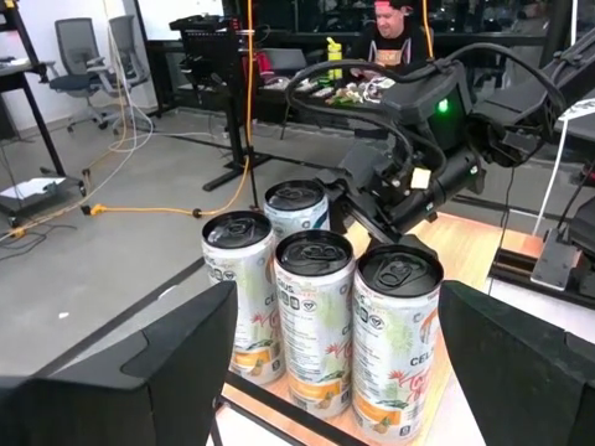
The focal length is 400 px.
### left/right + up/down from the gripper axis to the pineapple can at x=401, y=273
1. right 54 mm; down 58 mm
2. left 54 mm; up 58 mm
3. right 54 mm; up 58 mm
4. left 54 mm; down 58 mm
1.

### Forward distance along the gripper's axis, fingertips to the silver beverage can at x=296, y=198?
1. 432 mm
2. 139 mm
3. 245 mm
3.

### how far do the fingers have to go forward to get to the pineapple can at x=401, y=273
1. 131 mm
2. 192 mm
1.

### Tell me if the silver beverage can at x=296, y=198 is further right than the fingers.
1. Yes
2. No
2.

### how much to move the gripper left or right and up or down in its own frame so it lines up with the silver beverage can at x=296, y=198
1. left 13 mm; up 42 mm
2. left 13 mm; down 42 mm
2.

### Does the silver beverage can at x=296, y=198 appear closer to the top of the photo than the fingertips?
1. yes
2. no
1.

